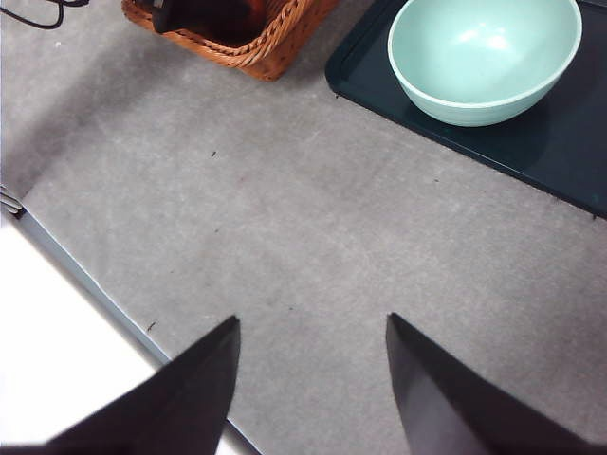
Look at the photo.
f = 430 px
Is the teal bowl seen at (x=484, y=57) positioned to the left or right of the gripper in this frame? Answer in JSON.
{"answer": "right"}
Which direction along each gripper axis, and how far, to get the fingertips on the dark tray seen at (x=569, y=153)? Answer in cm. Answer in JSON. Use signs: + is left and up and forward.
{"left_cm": -17.7, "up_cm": 1.2, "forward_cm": 18.9}
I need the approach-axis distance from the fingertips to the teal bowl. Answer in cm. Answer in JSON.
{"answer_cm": 26.2}
